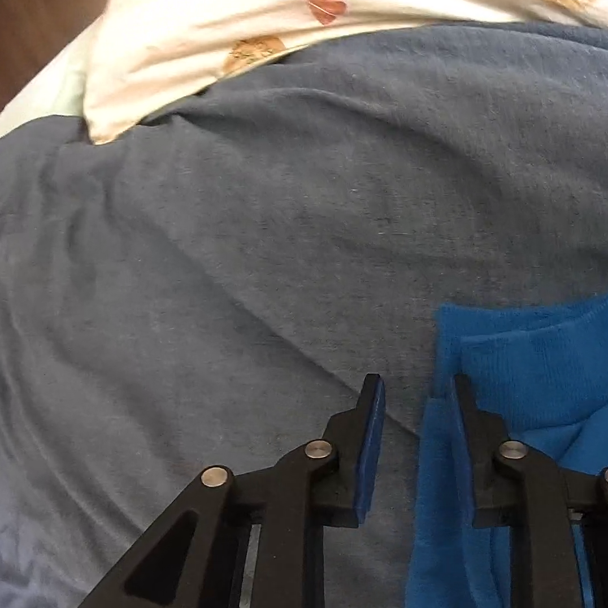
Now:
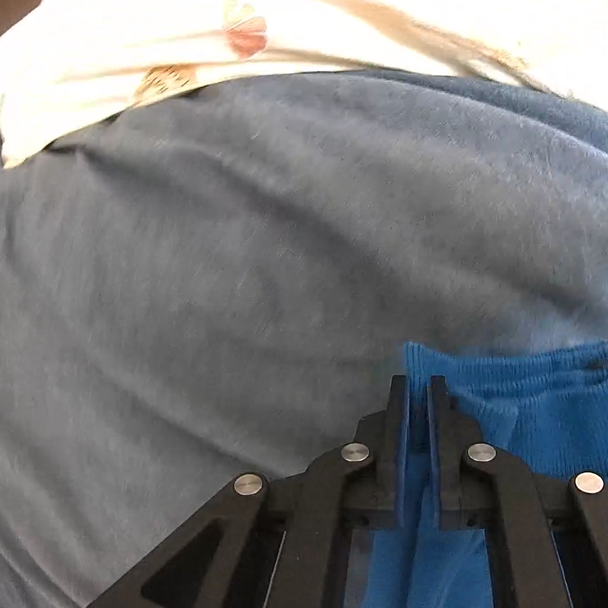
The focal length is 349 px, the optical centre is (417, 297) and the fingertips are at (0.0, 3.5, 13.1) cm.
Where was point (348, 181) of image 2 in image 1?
[446, 100]
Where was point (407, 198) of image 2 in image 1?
[499, 110]
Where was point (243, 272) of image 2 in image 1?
[356, 181]
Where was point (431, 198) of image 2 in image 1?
[520, 110]
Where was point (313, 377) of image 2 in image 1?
[426, 279]
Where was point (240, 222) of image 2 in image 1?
[351, 142]
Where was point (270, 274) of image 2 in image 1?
[382, 182]
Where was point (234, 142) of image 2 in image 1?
[335, 82]
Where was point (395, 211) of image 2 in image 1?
[491, 121]
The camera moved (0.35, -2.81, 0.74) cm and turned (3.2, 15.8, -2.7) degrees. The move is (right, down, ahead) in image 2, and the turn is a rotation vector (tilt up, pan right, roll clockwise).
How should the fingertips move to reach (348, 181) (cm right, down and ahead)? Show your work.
Match in image 1: (446, 100)
Lens distortion: too large to triangulate
Estimated depth ≈ 12.0 cm
Right of the camera ≈ -2.5 cm
Down from the camera ≈ -4.2 cm
From the fingertips = (right, down, depth) − fingertips = (-2.5, -4.2, 12.0) − (0.0, 3.5, 13.1) = (-2.5, -7.7, -1.1) cm
Would the fingertips close on that exact spot? no
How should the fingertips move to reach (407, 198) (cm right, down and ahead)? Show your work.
Match in image 1: (499, 110)
Lens distortion: too large to triangulate
Estimated depth ≈ 12.2 cm
Right of the camera = (x − centre x) × depth / focal length = (407 − 417) × 12.2 / 349 = -0.3 cm
Down from the camera = (y − centre y) × depth / focal length = (198 − 297) × 12.2 / 349 = -3.5 cm
From the fingertips = (right, down, depth) − fingertips = (-0.3, -3.5, 12.2) − (0.0, 3.5, 13.1) = (-0.3, -7.0, -0.9) cm
Would the fingertips close on that exact spot? no
